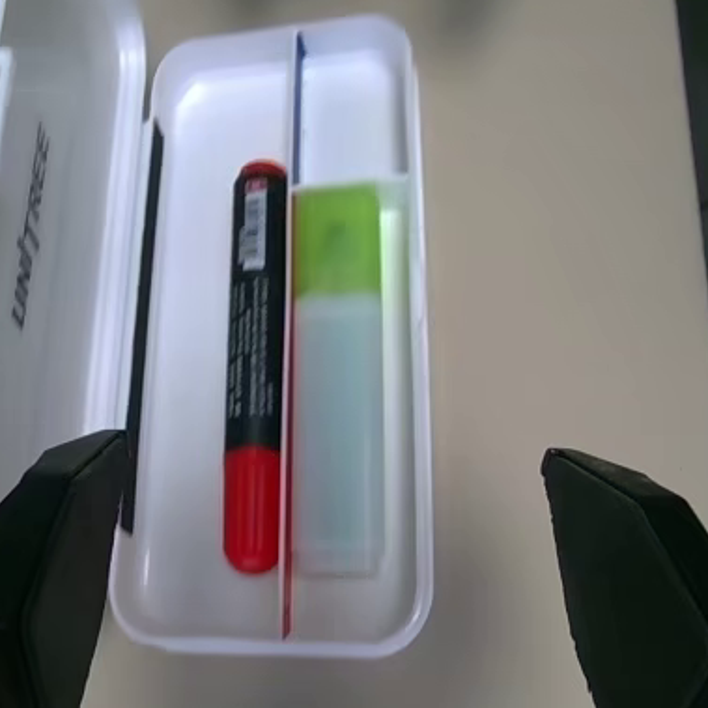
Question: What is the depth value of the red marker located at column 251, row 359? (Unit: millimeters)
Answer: The red marker located at column 251, row 359 sits about 213 millimeters away.

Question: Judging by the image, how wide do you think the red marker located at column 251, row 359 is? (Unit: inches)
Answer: Maybe 0.7 inches.

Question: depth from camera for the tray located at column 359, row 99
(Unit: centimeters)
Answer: The depth is 24.5 centimeters.

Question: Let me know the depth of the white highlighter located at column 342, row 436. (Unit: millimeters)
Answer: It's roughly 211 millimeters from the lens.

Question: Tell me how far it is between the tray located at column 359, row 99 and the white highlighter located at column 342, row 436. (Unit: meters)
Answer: Around 0.117 meters.

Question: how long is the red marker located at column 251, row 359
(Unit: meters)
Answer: Around 0.126 meters, longest side.

